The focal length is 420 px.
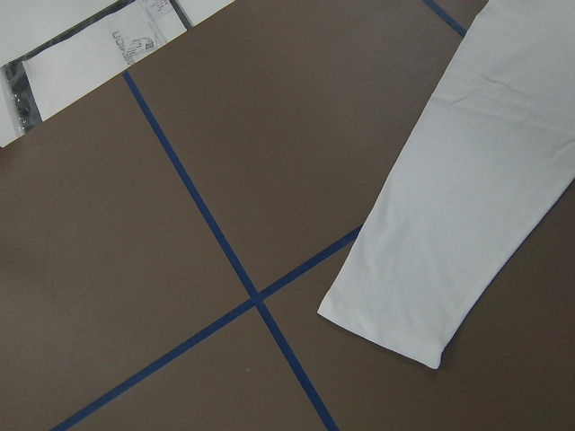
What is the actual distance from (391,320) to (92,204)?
400mm

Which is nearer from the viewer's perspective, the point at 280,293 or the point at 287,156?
the point at 280,293

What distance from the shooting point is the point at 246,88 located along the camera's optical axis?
565 millimetres

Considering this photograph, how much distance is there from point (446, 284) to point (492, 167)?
146mm

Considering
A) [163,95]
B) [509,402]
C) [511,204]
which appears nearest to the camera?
[509,402]

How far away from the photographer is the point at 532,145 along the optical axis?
471 millimetres

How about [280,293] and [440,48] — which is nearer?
[280,293]

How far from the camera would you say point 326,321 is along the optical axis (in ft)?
1.465

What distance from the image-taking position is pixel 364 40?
55.8cm

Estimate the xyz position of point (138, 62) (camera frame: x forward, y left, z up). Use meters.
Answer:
(0.613, 0.219, 0.228)

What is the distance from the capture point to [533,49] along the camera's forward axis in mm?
510

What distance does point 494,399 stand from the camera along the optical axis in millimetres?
396

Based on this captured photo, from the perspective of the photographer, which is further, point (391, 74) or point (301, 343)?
point (391, 74)

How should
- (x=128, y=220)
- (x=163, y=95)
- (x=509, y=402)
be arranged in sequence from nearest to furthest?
1. (x=509, y=402)
2. (x=128, y=220)
3. (x=163, y=95)

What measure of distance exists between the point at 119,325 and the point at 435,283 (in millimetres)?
357

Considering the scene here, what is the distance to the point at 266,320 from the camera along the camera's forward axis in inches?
18.04

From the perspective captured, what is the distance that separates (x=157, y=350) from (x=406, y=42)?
1.605 ft

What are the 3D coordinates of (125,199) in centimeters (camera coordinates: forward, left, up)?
(54.0, 21.0, 2.4)

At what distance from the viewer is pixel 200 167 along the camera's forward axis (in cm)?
53.7

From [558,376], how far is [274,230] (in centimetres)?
31.9

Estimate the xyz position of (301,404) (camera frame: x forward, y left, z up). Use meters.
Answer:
(0.424, -0.014, -0.189)

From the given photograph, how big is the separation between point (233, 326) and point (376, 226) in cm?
19.5

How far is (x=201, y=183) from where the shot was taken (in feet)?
1.734
